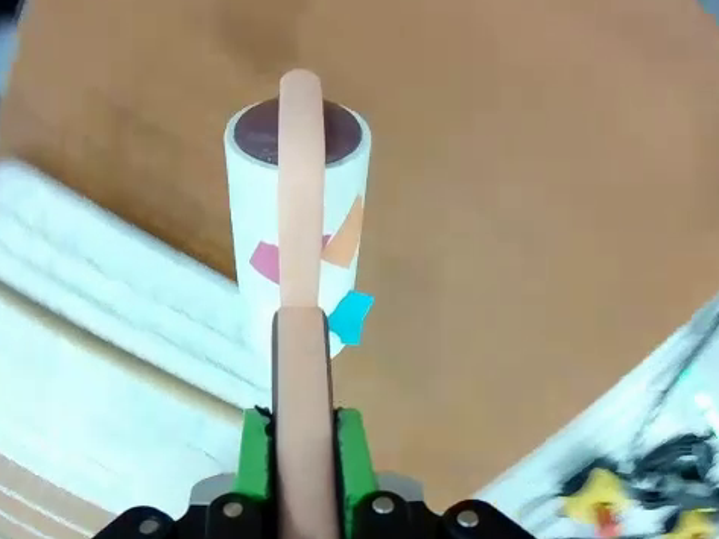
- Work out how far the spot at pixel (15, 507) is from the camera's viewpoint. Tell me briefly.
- I'd estimate 30.0 inches.
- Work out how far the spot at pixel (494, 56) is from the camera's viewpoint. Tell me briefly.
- I'd estimate 13.1 inches.
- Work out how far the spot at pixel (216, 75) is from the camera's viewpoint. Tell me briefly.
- I'd estimate 13.8 inches.
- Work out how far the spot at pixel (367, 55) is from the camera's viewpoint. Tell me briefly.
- I'd estimate 13.3 inches.
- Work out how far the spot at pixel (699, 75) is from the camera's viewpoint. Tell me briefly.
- I'd estimate 12.7 inches.
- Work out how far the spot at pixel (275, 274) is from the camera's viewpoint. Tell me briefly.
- I'd estimate 6.8 inches.
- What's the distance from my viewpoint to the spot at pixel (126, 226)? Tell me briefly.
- Its depth is about 15.9 inches.
